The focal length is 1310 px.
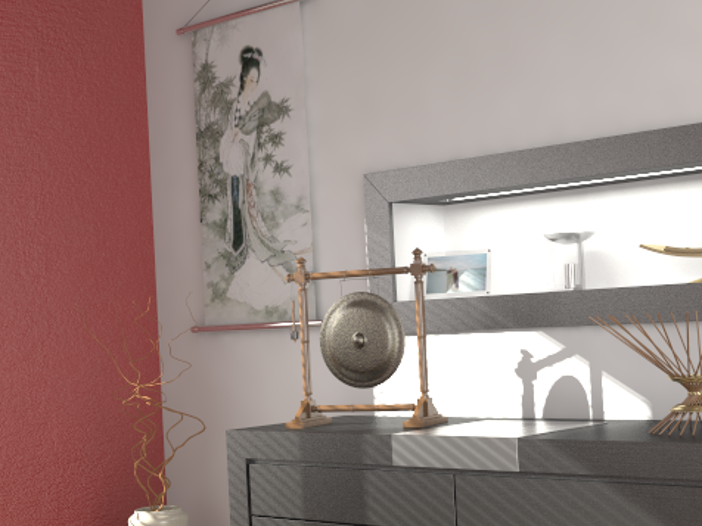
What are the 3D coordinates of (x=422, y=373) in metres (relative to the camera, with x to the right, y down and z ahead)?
(0.20, 0.31, 3.64)

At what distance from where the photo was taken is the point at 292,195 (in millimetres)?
4396

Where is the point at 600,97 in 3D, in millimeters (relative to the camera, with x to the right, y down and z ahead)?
(685, -452, 3583)

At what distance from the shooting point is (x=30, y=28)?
15.1 ft

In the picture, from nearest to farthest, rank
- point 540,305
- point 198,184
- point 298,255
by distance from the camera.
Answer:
point 540,305, point 298,255, point 198,184

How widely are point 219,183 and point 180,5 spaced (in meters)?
0.70

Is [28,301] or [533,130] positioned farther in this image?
[28,301]

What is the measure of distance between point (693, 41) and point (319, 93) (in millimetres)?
1367

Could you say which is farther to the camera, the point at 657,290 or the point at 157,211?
the point at 157,211

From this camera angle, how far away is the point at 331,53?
4294mm

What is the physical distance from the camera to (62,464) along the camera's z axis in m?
4.57

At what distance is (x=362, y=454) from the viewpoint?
3.43 m

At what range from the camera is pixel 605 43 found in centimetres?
357

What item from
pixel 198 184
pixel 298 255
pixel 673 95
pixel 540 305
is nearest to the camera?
pixel 673 95

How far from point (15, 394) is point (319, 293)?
1096mm

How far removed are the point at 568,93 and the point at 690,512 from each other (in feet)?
4.42

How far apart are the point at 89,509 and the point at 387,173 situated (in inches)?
64.8

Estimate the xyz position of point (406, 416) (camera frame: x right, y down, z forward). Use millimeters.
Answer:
(173, 480, 4070)

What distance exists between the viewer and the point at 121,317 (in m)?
4.80

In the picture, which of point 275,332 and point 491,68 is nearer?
point 491,68

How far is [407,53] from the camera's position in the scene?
160 inches

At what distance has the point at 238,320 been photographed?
4581mm

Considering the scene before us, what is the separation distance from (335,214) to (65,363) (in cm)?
113
